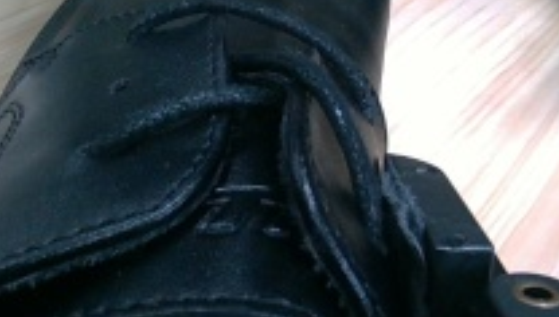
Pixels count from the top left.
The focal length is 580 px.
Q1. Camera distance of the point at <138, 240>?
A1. 2.8 inches.

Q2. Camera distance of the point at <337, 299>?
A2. 2.8 inches.

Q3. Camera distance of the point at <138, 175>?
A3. 3.0 inches.

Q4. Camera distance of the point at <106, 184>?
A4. 3.0 inches.

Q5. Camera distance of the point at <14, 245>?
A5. 2.7 inches.

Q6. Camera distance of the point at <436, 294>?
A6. 3.0 inches.

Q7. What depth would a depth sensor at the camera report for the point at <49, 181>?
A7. 3.0 inches.

